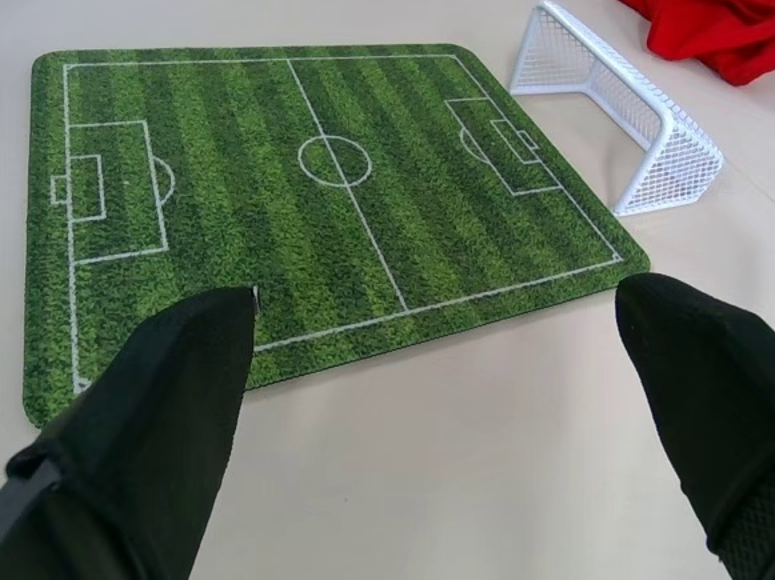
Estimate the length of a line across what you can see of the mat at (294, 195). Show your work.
True span: about 24.0 cm
Endpoints: (27, 242), (557, 150)
Apparent span = sqrt((557 - 27)^2 + (242 - 150)^2) = 538 px
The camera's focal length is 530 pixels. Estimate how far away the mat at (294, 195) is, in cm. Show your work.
Depth = focal length * true span / apparent span = 530 * 24.0 / 538 = 23.6 cm
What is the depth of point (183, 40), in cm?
28.3
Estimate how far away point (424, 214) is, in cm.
23.1
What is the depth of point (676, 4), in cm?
40.0
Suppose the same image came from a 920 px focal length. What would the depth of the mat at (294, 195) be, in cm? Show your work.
Depth = focal length * true span / apparent span = 920 * 24.0 / 538 = 41.0 cm
